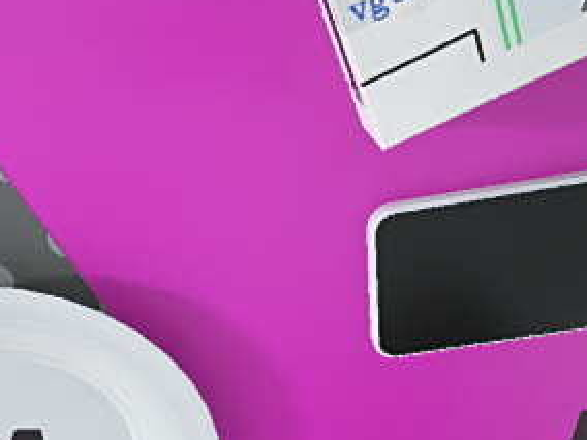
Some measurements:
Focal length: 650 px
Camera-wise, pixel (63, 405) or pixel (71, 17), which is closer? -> pixel (71, 17)
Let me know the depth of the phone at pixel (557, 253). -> 11.7 in
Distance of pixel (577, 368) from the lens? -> 13.2 in
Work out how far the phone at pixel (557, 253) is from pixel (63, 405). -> 9.2 in
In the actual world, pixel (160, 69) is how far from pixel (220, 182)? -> 1.9 in
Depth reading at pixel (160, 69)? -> 9.8 in
